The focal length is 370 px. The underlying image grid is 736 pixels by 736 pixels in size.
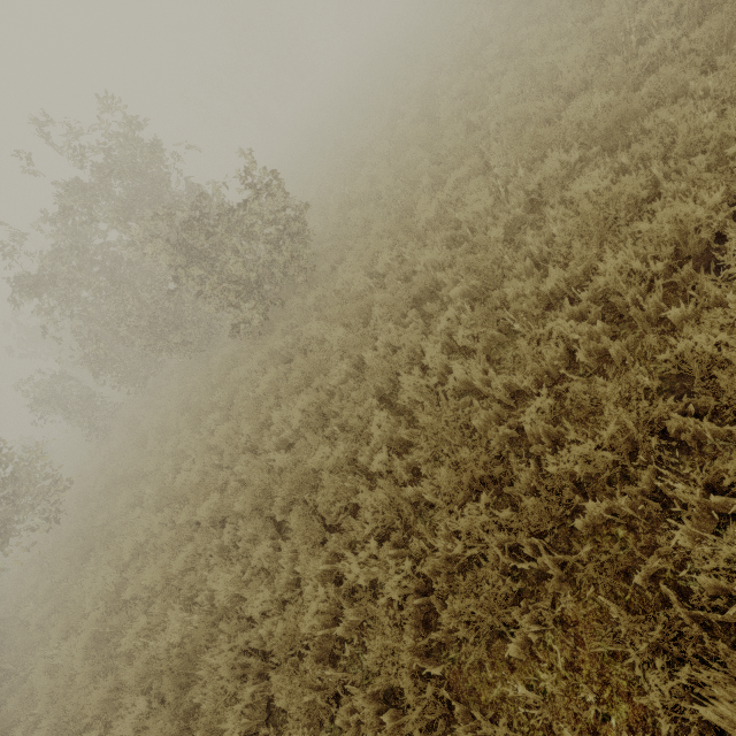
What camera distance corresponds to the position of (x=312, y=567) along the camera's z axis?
486 cm

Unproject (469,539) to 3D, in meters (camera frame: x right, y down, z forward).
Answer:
(1.00, 1.70, 3.63)

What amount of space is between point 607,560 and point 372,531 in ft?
8.66

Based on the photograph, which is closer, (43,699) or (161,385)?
(43,699)

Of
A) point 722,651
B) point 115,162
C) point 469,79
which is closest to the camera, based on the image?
point 722,651

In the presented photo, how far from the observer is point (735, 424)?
9.60 ft

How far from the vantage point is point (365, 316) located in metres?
7.27

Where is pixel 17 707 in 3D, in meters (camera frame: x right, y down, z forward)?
(-7.60, 7.38, 7.99)

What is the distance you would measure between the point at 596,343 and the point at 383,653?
3656mm

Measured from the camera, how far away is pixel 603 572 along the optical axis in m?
2.91

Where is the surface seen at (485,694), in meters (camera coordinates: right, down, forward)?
(0.99, 2.75, 3.11)

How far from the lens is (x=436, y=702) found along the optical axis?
3314 mm

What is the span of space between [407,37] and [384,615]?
25.9 meters

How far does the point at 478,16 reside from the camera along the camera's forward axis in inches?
502

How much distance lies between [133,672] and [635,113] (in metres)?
11.0

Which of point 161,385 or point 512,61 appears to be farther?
point 161,385

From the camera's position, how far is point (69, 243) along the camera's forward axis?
1273cm

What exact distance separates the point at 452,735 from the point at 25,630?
13798 millimetres

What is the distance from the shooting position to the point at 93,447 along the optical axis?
755 inches

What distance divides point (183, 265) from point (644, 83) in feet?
32.2

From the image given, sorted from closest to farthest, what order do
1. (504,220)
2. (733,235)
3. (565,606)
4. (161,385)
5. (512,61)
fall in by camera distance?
1. (565,606)
2. (733,235)
3. (504,220)
4. (512,61)
5. (161,385)

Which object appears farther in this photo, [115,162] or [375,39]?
[375,39]

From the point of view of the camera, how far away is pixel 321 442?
19.9 ft
